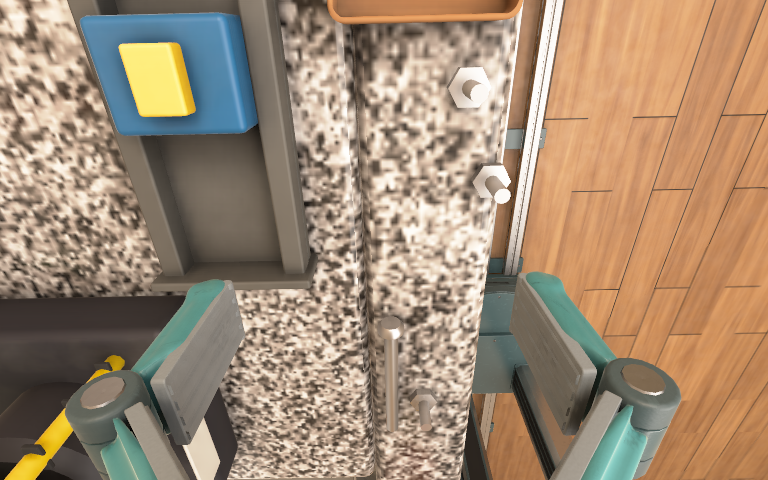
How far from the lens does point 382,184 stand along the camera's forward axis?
266mm

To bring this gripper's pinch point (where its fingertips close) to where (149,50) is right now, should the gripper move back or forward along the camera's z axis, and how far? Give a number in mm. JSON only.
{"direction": "forward", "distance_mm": 37}

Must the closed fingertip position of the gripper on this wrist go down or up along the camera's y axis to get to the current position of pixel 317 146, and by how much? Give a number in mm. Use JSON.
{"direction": "up", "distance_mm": 85}

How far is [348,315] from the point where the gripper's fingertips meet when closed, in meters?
0.193

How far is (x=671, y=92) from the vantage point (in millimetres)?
1086

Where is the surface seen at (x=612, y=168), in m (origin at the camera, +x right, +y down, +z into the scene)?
(0.716, -0.224, 1.192)

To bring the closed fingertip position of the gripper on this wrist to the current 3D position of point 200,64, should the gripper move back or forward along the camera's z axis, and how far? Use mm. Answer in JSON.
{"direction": "forward", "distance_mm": 51}

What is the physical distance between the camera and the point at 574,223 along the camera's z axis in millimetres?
1282

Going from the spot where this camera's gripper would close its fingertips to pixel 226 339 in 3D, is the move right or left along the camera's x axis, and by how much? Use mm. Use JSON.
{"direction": "left", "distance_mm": 48}

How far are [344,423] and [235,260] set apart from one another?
0.697ft

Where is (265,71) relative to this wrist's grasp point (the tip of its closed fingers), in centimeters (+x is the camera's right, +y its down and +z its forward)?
(-6.1, -11.4, 7.1)

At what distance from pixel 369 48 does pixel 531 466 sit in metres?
2.257

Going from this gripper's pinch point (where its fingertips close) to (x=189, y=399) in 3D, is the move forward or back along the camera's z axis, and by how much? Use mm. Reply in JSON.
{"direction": "back", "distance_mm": 34}

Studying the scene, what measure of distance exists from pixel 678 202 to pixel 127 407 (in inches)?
61.34

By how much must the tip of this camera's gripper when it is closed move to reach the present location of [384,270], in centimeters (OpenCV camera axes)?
(0.3, 0.1, 16.5)

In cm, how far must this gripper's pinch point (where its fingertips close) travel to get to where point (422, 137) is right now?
14.9

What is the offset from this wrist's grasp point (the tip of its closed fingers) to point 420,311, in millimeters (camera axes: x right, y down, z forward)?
(33, 37, 185)

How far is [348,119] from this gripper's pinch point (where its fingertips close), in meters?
0.152

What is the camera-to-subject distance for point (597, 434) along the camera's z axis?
75 mm

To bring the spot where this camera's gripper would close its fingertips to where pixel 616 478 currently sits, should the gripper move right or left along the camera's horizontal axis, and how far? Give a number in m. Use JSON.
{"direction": "right", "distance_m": 0.048}
